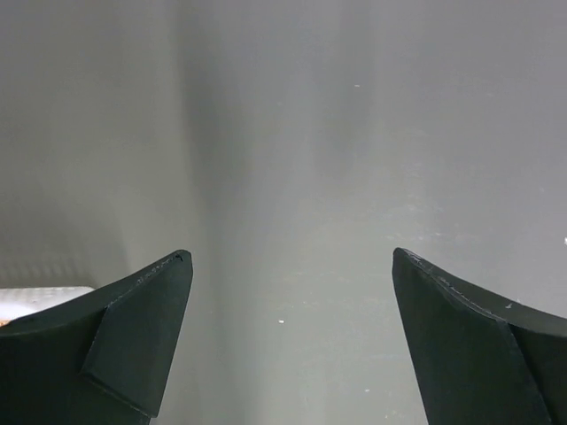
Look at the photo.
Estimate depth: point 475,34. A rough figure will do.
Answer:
27 centimetres
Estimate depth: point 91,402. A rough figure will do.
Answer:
8 centimetres
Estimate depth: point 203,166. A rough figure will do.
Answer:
30 centimetres
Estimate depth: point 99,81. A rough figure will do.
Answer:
28 centimetres
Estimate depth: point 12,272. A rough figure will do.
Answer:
32 centimetres
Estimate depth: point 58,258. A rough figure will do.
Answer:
32 centimetres
